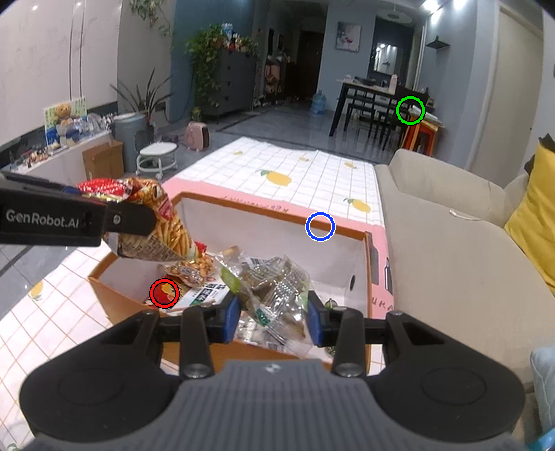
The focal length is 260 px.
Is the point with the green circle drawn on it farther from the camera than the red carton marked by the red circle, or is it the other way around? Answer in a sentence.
Probably the point with the green circle drawn on it.

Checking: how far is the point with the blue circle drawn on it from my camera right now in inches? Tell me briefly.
Roughly 13.9 inches.

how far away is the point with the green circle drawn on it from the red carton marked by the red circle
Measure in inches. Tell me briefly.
~107.5 inches

